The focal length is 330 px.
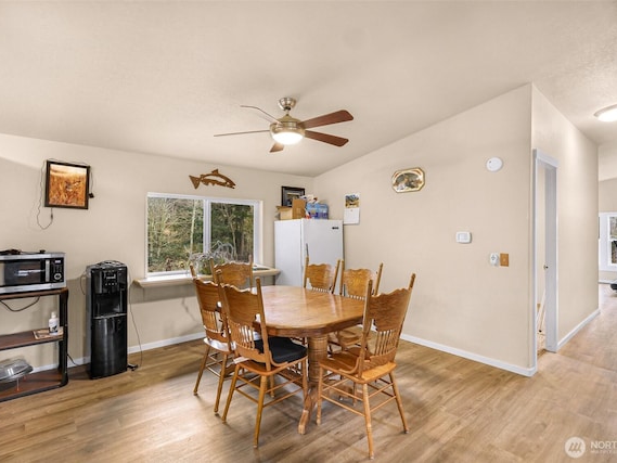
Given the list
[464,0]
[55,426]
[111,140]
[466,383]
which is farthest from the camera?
[111,140]

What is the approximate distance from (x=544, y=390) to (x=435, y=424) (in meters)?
1.18

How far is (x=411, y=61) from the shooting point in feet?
8.07

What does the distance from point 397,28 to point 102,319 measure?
343cm

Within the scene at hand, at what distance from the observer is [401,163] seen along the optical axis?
4057mm

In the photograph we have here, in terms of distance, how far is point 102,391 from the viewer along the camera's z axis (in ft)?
9.22

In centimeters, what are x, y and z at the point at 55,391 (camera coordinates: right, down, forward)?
(-214, 136, 283)

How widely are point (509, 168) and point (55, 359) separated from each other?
480 cm

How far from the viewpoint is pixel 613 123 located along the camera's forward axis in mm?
3948

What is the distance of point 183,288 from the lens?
4051 millimetres

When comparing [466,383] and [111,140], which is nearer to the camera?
[466,383]

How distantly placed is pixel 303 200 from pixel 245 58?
9.07ft

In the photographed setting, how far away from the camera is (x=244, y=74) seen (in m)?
2.41

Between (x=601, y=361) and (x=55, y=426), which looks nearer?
(x=55, y=426)

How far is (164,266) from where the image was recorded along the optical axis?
4.03 m

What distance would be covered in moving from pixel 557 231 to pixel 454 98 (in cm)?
193

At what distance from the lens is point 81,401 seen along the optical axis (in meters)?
2.65

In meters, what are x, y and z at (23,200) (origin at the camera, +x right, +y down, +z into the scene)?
(-2.67, -0.29, 3.13)

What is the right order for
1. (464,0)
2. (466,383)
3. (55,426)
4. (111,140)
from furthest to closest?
(111,140)
(466,383)
(55,426)
(464,0)

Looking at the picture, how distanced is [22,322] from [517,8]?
469cm

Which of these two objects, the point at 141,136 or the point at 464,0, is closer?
the point at 464,0

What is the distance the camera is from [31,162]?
3163 millimetres

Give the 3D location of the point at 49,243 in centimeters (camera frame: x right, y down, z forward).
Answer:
(-252, 12, 325)
